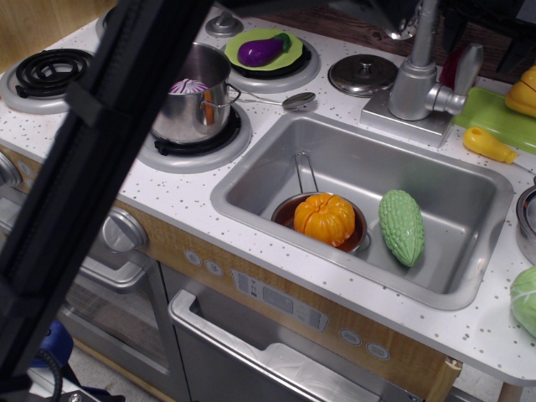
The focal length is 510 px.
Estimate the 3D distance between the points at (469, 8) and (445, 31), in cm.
2.7
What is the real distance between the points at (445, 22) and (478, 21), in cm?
2.8
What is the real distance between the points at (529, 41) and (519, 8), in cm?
2.9
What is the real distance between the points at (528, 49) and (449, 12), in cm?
7.6
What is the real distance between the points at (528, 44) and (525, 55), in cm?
1.3
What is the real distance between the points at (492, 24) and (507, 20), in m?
0.01
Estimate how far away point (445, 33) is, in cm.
48.1
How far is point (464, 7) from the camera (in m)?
0.46
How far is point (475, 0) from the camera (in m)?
0.44
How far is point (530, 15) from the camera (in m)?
0.43
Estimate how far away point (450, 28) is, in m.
0.47
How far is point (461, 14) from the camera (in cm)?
45.8
